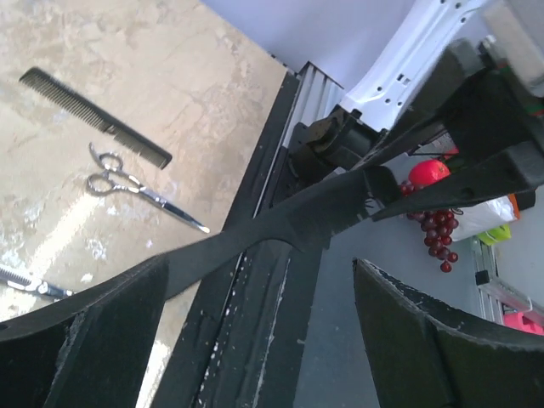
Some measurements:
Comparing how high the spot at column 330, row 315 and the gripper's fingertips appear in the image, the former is lower.
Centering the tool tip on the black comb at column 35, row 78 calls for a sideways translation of 27 cm left.
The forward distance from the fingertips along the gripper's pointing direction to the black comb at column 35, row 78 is 28 cm.
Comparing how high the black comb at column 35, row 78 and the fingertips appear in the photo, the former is higher.
